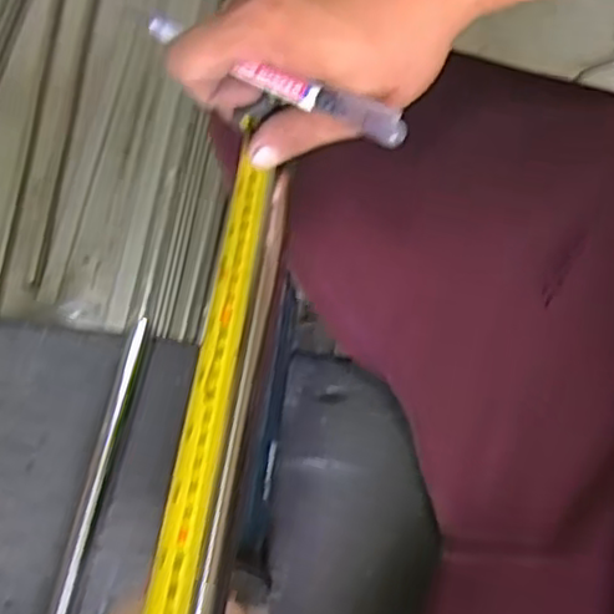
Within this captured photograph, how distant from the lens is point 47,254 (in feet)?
3.463

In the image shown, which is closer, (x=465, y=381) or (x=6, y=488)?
(x=465, y=381)

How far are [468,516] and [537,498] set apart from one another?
0.043 metres

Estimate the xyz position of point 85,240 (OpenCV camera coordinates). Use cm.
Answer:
(-28.5, -8.7, 105.8)

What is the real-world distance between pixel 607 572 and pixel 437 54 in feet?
0.843

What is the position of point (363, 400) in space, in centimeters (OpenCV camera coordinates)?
(4.2, 6.8, 59.6)

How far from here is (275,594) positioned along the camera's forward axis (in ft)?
1.830

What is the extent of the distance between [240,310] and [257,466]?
177 mm

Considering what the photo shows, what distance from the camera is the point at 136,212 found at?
1052 mm

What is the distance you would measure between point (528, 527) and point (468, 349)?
0.095m

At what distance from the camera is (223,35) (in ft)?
1.176

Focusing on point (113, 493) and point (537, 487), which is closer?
point (537, 487)

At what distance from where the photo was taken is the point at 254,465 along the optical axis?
0.529m

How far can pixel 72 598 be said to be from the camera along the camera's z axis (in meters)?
0.573

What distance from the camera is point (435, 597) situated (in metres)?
0.454

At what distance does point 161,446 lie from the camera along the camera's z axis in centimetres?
59.7

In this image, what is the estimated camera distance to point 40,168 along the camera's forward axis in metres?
1.081

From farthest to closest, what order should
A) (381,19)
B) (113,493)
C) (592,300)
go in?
(113,493) > (592,300) > (381,19)

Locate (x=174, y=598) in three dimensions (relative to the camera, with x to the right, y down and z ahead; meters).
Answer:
(-0.051, 0.112, 0.328)

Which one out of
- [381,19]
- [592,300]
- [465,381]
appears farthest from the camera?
[465,381]

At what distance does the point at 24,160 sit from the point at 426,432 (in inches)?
31.66

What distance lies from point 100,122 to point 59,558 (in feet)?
2.183

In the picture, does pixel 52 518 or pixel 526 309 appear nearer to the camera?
pixel 526 309
